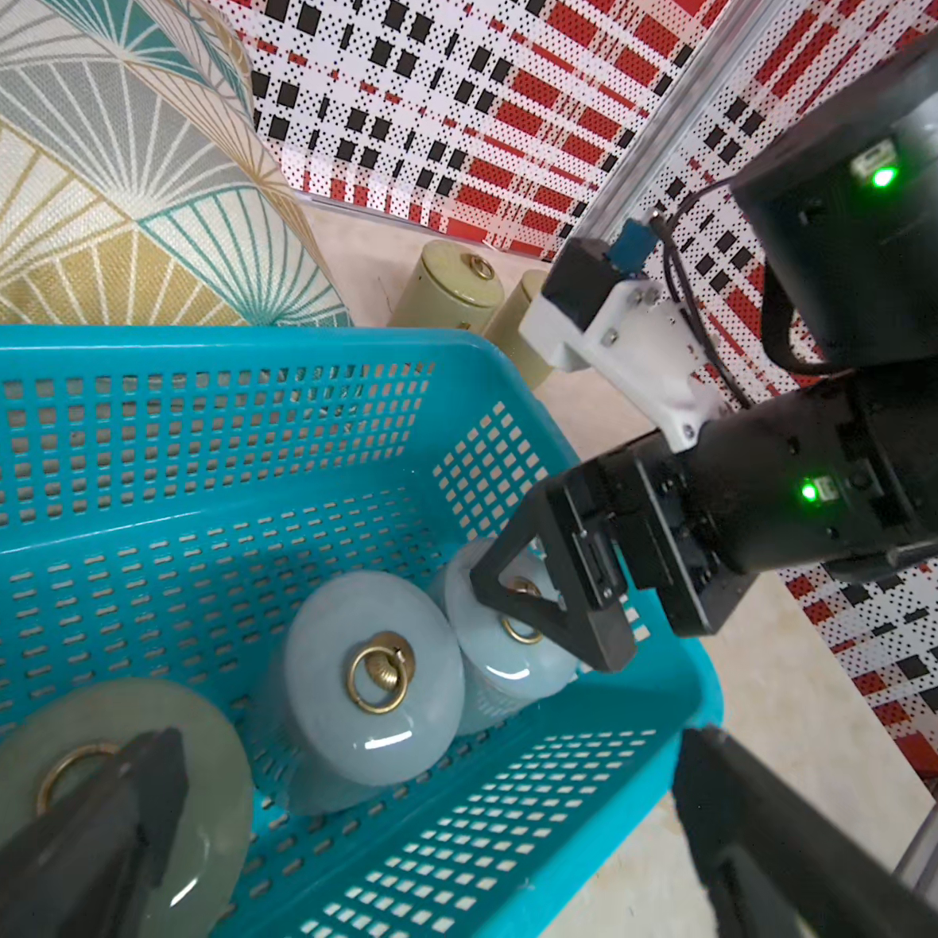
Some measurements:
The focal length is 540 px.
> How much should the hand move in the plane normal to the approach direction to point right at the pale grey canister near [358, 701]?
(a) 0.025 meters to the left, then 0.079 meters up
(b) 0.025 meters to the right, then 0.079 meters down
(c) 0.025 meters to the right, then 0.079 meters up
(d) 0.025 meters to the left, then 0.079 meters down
(d) 0.025 meters to the left, then 0.079 meters down
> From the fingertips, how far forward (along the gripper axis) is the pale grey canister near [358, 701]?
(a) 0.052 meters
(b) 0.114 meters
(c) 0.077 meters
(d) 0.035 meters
(c) 0.077 meters
